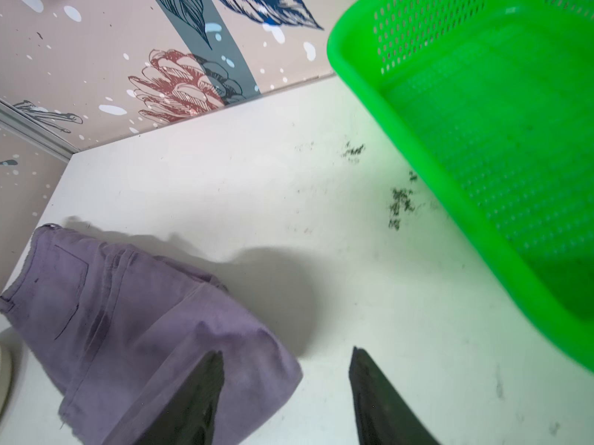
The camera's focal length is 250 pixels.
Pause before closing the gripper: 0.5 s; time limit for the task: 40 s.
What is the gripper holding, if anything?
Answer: The gripper is not holding anything.
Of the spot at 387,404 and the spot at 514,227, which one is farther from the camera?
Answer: the spot at 514,227
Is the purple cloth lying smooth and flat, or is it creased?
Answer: The purple cloth is creased.
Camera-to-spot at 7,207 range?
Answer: 58.8 centimetres
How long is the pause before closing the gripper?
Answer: The pause before closing the gripper is 0.5 s.
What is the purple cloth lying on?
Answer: A white tabletop
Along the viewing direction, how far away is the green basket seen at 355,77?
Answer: 23.8 centimetres
